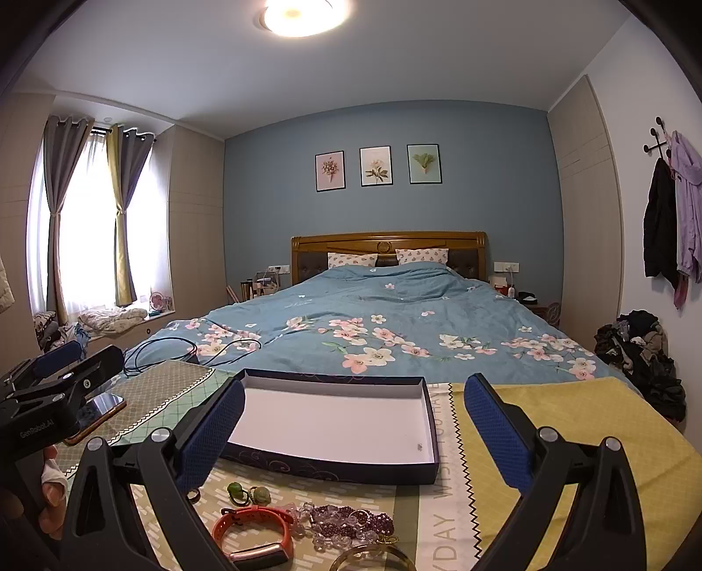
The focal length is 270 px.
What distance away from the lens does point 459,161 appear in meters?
2.096

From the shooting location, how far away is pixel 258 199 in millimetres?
2653

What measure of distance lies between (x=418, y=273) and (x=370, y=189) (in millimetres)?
969

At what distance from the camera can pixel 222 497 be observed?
191 mm

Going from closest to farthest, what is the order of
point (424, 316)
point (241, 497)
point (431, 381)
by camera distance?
point (241, 497)
point (431, 381)
point (424, 316)

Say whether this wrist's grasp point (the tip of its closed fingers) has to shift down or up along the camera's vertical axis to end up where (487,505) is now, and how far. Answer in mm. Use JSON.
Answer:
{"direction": "down", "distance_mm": 148}

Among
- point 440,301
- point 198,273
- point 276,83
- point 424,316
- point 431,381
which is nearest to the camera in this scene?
point 431,381

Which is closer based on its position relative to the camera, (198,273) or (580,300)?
(580,300)

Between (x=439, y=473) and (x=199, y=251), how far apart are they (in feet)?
9.572

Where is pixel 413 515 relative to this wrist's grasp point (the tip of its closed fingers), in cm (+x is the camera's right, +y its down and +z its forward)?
(5.3, 15.0, 5.0)

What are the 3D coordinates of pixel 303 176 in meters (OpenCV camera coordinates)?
(-0.493, -1.292, 2.484)

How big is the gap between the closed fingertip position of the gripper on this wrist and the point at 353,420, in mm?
240

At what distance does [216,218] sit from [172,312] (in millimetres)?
1191

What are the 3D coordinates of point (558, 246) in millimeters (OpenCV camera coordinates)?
(1978, -557, 1989)

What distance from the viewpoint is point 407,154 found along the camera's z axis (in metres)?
2.201

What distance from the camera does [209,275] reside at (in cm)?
265.6

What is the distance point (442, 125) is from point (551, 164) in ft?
3.783

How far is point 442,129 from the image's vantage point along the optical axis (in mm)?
2066

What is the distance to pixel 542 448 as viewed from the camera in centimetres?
5.6

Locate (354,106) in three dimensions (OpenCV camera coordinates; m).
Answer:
(0.017, -2.015, 2.215)

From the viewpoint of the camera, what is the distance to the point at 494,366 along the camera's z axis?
628 millimetres

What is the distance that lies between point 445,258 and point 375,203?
83.1 centimetres

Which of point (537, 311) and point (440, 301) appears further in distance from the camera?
point (537, 311)

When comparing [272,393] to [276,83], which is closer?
[272,393]

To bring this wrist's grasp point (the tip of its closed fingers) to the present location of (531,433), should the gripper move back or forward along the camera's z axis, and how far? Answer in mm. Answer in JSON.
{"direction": "back", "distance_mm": 65}

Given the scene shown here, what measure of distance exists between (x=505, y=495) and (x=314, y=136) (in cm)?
296.1

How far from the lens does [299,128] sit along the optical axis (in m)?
2.394
